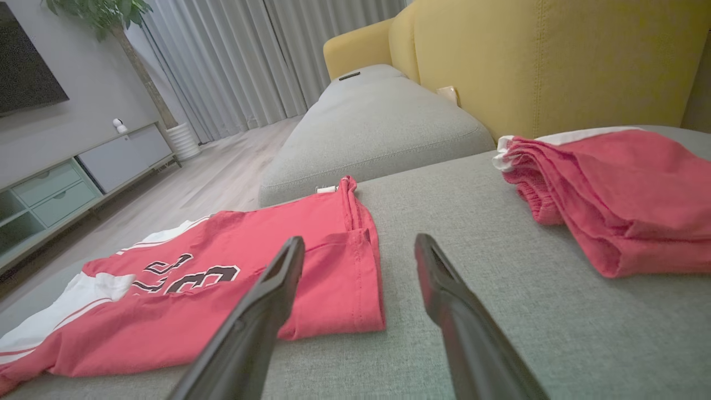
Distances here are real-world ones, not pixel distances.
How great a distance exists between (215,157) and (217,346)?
3.148 meters

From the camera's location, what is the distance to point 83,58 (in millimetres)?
2333

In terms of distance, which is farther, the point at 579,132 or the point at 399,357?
the point at 579,132

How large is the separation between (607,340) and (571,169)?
11.1 centimetres

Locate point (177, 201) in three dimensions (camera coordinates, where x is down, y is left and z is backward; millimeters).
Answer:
(-139, 1245, -1886)

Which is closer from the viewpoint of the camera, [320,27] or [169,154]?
[169,154]

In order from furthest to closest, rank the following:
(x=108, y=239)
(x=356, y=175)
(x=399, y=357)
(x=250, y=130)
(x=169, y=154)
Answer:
1. (x=250, y=130)
2. (x=169, y=154)
3. (x=108, y=239)
4. (x=356, y=175)
5. (x=399, y=357)

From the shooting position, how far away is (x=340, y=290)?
0.192 m

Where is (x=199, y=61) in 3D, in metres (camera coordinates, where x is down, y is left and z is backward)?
(-1.973, 1.937, -3.304)

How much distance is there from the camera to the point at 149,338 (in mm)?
218

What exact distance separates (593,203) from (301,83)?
3.799 meters

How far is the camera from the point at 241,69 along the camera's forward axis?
334.4 centimetres

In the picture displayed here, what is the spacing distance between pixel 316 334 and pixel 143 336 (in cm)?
15.7

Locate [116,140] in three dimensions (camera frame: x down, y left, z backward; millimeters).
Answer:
(-658, 1945, -2152)

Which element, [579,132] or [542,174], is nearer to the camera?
[542,174]

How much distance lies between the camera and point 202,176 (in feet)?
7.388

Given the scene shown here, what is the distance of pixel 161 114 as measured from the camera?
293.8 centimetres

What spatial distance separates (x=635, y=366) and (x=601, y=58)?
0.508 m

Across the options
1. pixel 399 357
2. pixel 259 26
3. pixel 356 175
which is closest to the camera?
pixel 399 357

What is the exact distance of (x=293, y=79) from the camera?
134.05 inches

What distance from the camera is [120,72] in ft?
8.916

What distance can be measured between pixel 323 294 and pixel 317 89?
3740 mm

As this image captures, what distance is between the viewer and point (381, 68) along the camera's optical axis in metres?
1.952
